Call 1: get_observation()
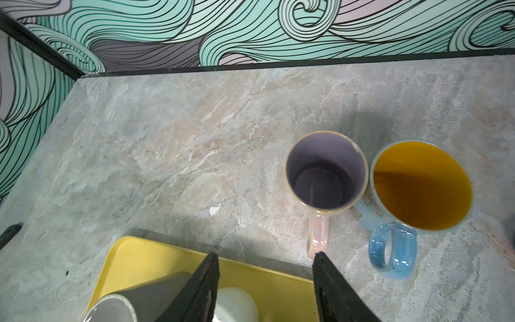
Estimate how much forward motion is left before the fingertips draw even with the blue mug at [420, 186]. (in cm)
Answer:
12.3 centimetres
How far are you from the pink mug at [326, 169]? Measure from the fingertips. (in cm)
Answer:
23.1 centimetres
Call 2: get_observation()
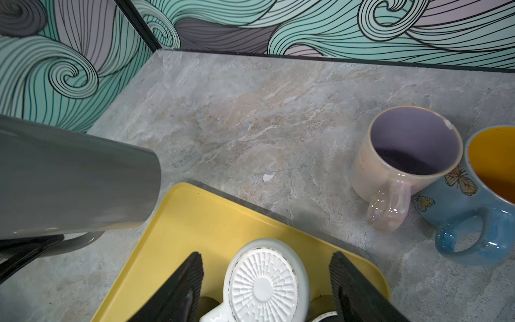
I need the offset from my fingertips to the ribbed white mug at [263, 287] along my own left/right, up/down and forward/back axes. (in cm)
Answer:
right: 0.0 centimetres, then down: 10.7 centimetres, then forward: 4.9 centimetres
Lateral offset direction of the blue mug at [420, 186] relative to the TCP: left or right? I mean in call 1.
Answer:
right
